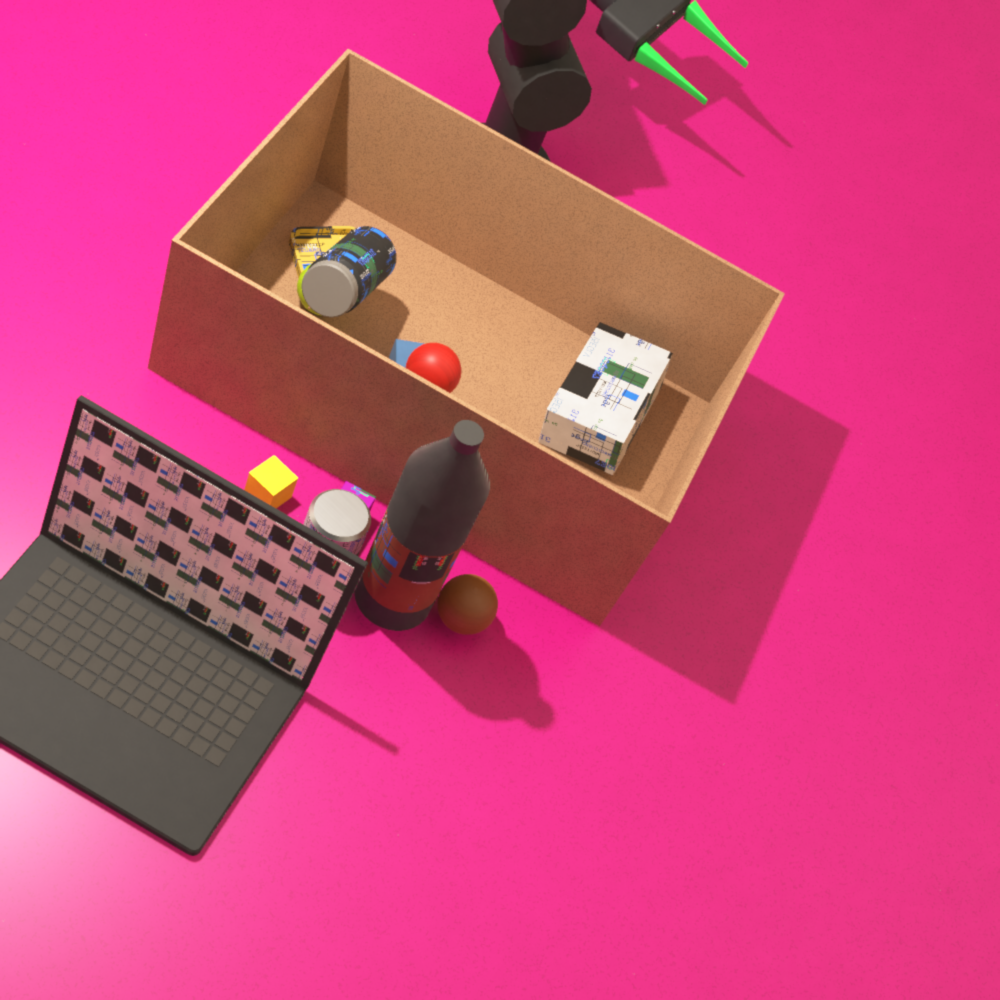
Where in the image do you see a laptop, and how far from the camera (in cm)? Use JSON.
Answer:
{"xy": [160, 629], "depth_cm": 169.8}

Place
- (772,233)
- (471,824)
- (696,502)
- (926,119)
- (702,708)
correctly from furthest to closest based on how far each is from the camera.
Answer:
(926,119) > (772,233) > (696,502) > (702,708) > (471,824)

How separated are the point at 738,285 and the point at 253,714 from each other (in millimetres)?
774

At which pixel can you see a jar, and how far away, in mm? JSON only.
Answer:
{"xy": [349, 271], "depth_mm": 1849}

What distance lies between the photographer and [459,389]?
6.593ft

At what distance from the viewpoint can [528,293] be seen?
83.37 inches

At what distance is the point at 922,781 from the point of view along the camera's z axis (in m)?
1.885

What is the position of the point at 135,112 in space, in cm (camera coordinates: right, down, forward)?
(-47.0, -50.0, 211.7)

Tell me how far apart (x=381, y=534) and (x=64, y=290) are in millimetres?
527

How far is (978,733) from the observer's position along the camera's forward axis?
1.948m

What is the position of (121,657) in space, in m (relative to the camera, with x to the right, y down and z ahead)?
(-0.385, 0.160, 1.668)

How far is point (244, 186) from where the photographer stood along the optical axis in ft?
6.070

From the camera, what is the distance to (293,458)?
188.4 cm

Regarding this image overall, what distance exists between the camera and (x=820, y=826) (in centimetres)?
181.2

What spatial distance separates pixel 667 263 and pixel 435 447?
52.2cm

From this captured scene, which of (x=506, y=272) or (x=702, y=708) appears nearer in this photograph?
(x=702, y=708)

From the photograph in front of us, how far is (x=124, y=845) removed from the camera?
61.93 inches

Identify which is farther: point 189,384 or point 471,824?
point 189,384

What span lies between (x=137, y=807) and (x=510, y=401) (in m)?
0.706
